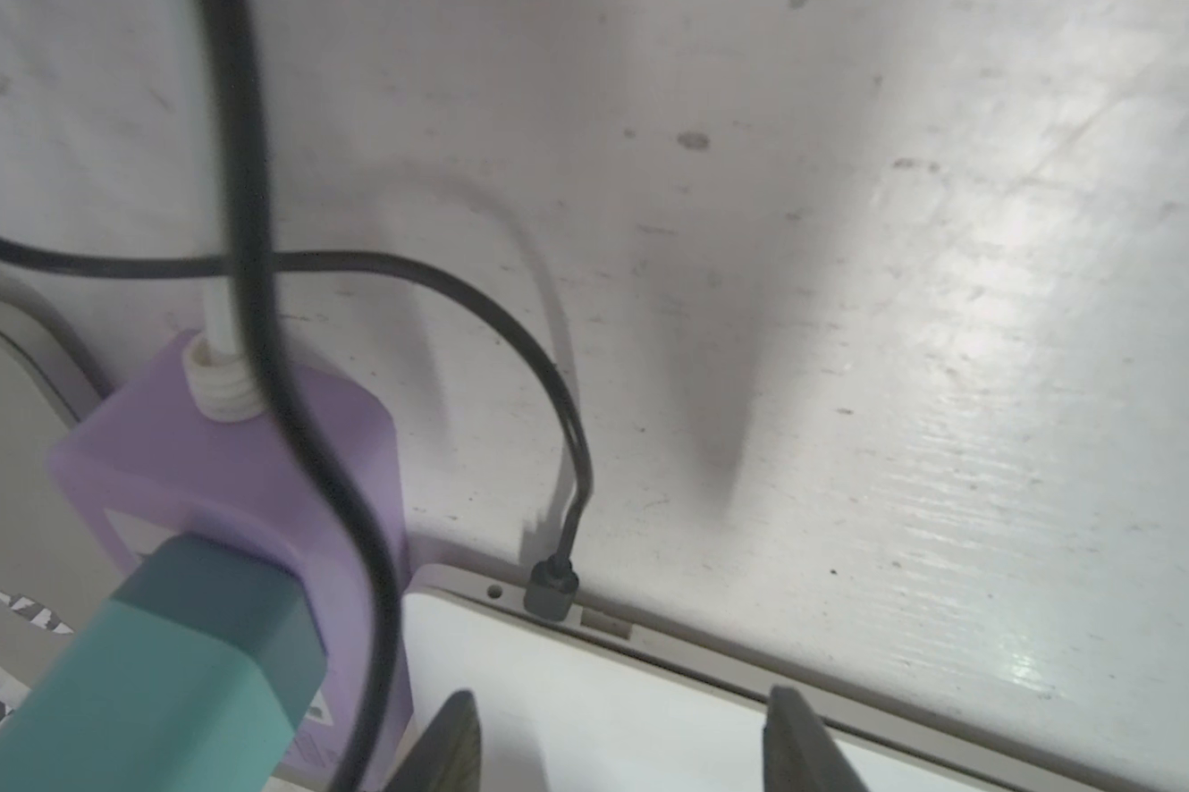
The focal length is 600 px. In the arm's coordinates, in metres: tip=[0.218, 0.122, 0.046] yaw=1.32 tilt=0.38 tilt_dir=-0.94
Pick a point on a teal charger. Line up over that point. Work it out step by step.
Teal charger: at (117, 776)
Where the gripper would land: (615, 506)
Gap right in the picture: about -0.060 m
Gap up in the picture: about 0.004 m
Picture right, in the arm's axes = (cos(yaw), sin(yaw)) = (cos(1.32), sin(1.32)) = (0.248, 0.969)
Picture up, in the arm's axes = (-sin(yaw), cos(yaw)) = (-0.969, 0.248)
Move = gap right * picture right + gap up * picture up = -0.060 * (0.248, 0.969) + 0.004 * (-0.969, 0.248) = (-0.019, -0.057) m
Target = tip + move = (0.218, 0.122) + (-0.019, -0.057) = (0.199, 0.065) m
Length of the move = sqrt((-0.019)^2 + (-0.057)^2) = 0.060 m
Already lined up (within 0.02 m)? 0.060 >= 0.02, so no
